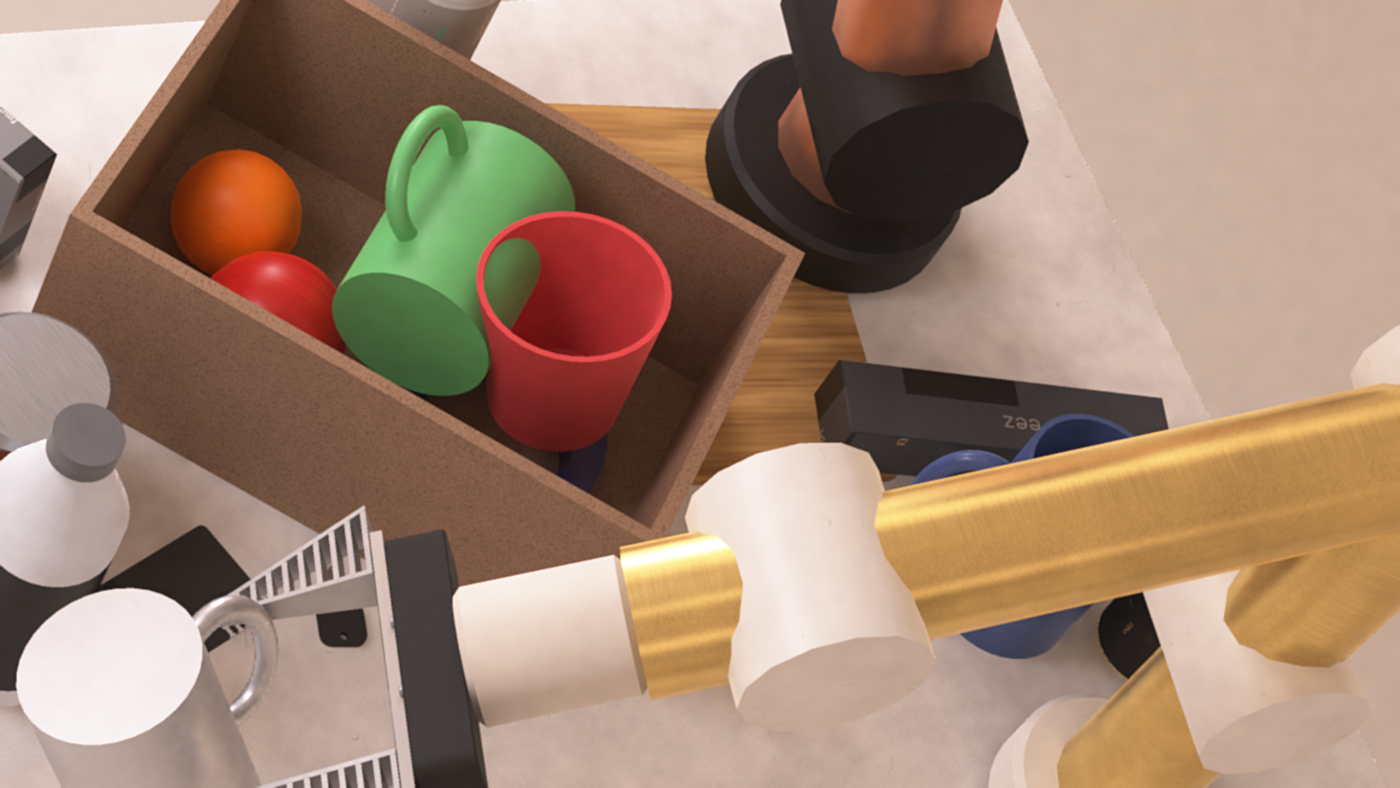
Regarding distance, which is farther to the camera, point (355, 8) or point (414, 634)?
point (355, 8)

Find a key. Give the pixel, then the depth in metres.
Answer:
(342, 626), 1.607 metres

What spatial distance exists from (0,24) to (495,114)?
113.8 centimetres

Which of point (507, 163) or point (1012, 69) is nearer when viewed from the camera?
point (507, 163)

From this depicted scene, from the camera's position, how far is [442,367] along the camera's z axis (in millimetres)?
1613

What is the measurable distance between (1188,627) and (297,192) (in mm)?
475

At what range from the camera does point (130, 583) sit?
5.183 feet

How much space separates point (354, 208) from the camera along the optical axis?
1741 millimetres

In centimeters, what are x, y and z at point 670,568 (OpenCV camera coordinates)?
(-1.1, 6.8, 134.9)

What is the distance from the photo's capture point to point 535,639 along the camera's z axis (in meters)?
1.345

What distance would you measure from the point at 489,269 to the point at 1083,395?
0.372m

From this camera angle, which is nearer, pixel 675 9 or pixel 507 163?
pixel 507 163

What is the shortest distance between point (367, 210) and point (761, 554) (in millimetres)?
470

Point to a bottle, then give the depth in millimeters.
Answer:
[57, 526], 1416 millimeters

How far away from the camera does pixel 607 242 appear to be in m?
1.624

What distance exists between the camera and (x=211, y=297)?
1535 mm

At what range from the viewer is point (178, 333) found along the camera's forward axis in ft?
5.125

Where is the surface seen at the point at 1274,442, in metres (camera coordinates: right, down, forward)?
(0.230, 0.019, 1.391)

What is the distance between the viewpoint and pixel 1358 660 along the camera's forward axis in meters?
2.875
